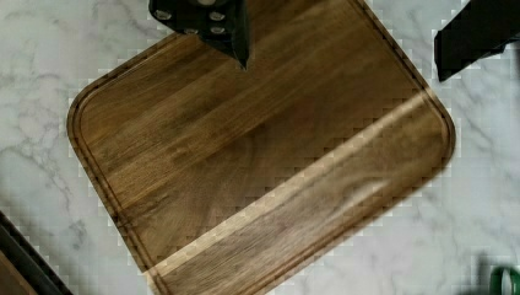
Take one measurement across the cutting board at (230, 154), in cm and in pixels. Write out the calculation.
Physical size ≈ 39.2 cm
Edge pixels: (116, 225), (400, 50)
Size in the image = √((400 − 116)² + (225 − 50)²) = 334 px
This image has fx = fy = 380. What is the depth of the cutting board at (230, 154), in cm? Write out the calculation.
Depth = focal length × physical size / size in the image = 380 × 39.2 / 334 = 44.6 cm
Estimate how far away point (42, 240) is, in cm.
43.5
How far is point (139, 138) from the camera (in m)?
0.443
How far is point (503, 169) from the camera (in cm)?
45.7
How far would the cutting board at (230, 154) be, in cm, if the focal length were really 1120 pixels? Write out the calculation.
Depth = focal length × physical size / size in the image = 1120 × 39.2 / 334 = 131.4 cm
